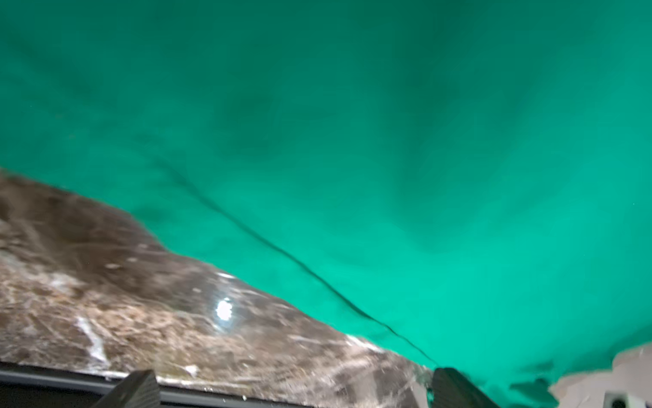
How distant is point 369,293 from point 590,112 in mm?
97

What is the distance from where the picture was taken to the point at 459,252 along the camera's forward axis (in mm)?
136

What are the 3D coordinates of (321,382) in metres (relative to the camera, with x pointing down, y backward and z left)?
(0.121, -0.203, 0.004)

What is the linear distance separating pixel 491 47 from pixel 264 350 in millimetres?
148

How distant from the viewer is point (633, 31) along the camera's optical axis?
87mm

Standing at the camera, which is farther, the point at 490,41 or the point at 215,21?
the point at 490,41

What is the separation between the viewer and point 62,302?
3.33 inches

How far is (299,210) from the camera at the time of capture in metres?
0.09

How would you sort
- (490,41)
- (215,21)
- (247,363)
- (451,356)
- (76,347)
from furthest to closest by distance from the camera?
(451,356), (247,363), (76,347), (490,41), (215,21)

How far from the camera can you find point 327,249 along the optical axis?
107mm

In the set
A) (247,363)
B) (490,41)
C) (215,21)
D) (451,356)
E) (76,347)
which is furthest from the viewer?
(451,356)

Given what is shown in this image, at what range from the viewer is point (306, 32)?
61 millimetres

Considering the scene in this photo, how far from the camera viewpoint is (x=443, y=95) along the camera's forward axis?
8.2cm

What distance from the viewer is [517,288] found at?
0.590 ft

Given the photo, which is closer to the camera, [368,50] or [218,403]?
[368,50]

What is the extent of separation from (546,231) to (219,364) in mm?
170

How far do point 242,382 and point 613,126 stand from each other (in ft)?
0.65

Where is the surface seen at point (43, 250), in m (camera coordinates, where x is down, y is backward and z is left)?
(0.012, -0.072, 0.079)

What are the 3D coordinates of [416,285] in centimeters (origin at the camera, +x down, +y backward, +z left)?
(3.7, -14.4, -4.3)

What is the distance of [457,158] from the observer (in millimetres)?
98

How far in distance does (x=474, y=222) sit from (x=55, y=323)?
0.528 ft

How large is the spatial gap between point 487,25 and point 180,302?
0.12 m

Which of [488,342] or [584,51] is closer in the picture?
[584,51]
